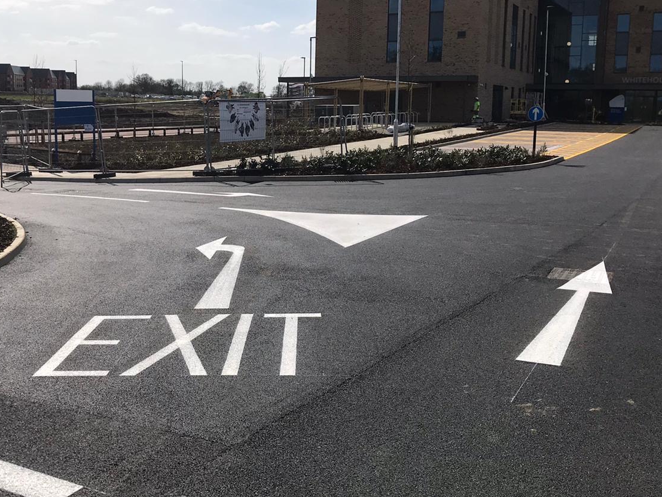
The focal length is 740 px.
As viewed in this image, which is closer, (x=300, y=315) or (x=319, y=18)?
(x=300, y=315)

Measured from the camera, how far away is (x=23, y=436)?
4.52m

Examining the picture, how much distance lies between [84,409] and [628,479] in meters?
3.38

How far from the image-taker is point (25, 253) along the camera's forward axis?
9884mm

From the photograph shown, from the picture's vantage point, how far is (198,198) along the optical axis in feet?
52.4

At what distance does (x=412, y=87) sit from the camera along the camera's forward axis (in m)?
53.2

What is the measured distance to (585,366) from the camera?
592cm

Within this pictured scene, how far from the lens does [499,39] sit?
193 ft

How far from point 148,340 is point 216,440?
210 cm

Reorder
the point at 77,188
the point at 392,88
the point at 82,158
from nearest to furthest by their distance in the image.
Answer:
the point at 77,188, the point at 82,158, the point at 392,88

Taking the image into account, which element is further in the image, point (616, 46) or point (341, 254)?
point (616, 46)

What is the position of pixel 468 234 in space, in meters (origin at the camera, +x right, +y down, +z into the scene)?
(2.10, -0.22, 11.41)

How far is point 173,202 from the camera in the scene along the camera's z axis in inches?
599

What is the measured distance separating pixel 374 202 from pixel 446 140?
67.7 ft

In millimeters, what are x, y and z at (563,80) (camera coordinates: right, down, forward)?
(22337, -16238, 71573)

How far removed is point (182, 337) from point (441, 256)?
4.36m

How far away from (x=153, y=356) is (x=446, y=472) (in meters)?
2.79

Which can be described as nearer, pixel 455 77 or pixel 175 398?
pixel 175 398

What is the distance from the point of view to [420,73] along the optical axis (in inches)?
2191

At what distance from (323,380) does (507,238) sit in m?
6.36

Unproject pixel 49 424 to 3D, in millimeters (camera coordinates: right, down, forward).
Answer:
(-1814, 1134, 4715)

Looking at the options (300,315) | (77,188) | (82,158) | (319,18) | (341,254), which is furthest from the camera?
(319,18)

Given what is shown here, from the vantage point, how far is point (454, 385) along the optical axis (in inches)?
215
